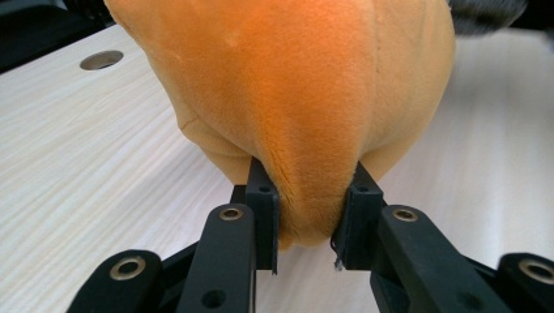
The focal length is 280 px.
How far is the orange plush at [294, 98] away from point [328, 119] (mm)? Roughly 10 mm in a straight line.
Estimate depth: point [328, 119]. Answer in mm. 72 mm or so.
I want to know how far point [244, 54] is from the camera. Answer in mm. I'd say 70 mm.
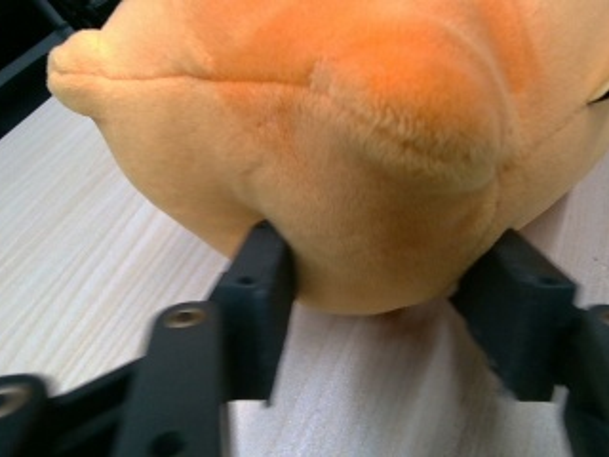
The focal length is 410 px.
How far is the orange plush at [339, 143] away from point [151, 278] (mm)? Roughly 139 mm in a straight line.
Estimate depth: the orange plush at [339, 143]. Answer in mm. 66 mm or so.
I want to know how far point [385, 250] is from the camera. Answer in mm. I'd say 76 mm.
